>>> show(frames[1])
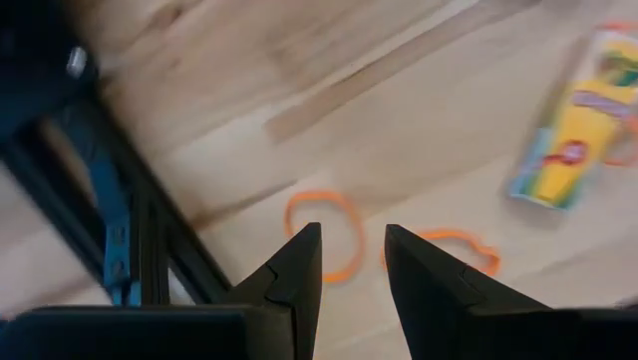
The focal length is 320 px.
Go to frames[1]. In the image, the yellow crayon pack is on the right.
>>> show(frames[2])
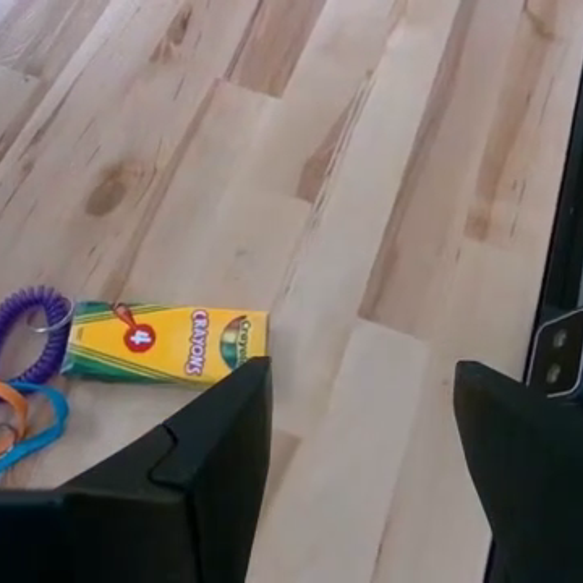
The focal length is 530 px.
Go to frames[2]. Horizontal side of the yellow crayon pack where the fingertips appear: right
